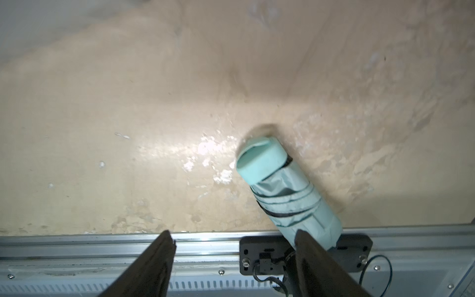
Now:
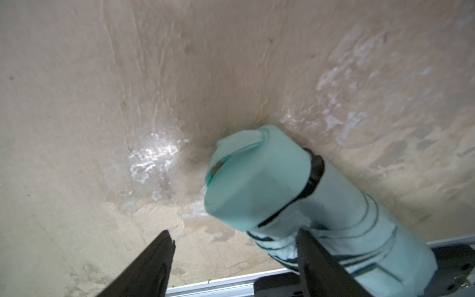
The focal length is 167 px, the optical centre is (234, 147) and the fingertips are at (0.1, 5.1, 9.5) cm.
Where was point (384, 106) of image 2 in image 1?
[320, 142]
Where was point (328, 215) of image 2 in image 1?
[291, 182]
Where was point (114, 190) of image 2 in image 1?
[185, 154]
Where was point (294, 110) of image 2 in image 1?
[282, 134]
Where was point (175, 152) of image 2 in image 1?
[224, 142]
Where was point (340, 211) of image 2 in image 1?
[296, 181]
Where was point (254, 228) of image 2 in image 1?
[257, 182]
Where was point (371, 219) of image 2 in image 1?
[310, 189]
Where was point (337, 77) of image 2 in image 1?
[301, 125]
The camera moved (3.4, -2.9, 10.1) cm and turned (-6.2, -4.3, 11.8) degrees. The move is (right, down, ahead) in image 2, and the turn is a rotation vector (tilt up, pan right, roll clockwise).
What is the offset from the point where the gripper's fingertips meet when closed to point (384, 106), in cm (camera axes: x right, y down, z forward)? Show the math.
Same point in image 1: (320, 142)
Lens distortion: small
Corrected for the turn = (320, 142) rotated by (6.2, 4.3, -11.8) degrees = (333, 103)
Shift in x = 333 − 384 = -51 px
Pixels from centre = 333 − 234 = 99 px
Depth = (focal length × move right − pixels from centre × move ahead) / shift = (167 × 3.4 − 99 × 10.1) / (-51) = (567.8 − 999.9) / (-51) = -432.1 / (-51) = 8.5 cm
Right of the camera = (x − centre x) × depth / focal length = (384 − 234) × 8.5 / 167 = 7.6 cm
Down from the camera = (y − centre y) × depth / focal length = (106 − 147) × 8.5 / 167 = -2.1 cm
Offset = (right, down, depth) − fingertips = (7.6, -2.1, 8.5) − (0.1, 5.1, 9.5) = (7.5, -7.2, -1.0) cm
Between the fingers? no
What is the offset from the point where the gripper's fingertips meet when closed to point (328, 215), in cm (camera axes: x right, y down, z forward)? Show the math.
Same point in image 1: (291, 182)
Lens distortion: small
Corrected for the turn = (291, 182) rotated by (6.2, 4.3, -11.8) degrees = (309, 151)
Shift in y = 151 − 215 = -64 px
Pixels from centre = 151 − 147 = 4 px
Depth = (focal length × move down − pixels from centre × move ahead) / shift = (167 × (-2.9) − 4 × 10.1) / (-64) = (-484.3 − 40.4) / (-64) = -524.7 / (-64) = 8.2 cm
Right of the camera ≈ 4.6 cm
Down from the camera ≈ 3.1 cm
Offset = (right, down, depth) − fingertips = (4.6, 3.1, 8.2) − (0.1, 5.1, 9.5) = (4.5, -2.0, -1.3) cm
Between the fingers? no
